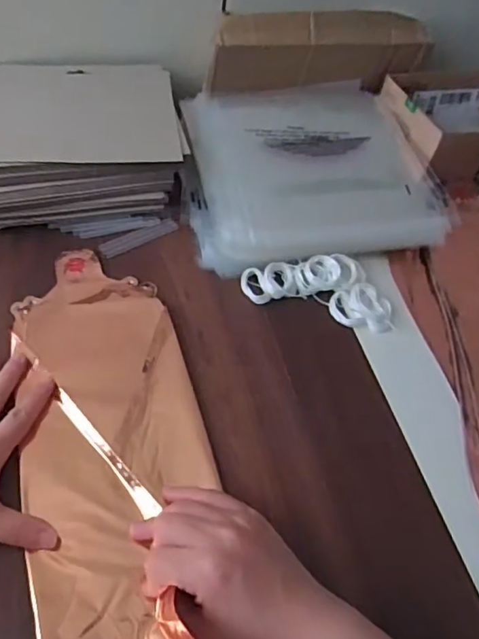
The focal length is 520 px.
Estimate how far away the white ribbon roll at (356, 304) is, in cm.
47.2
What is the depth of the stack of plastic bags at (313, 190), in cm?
55.4
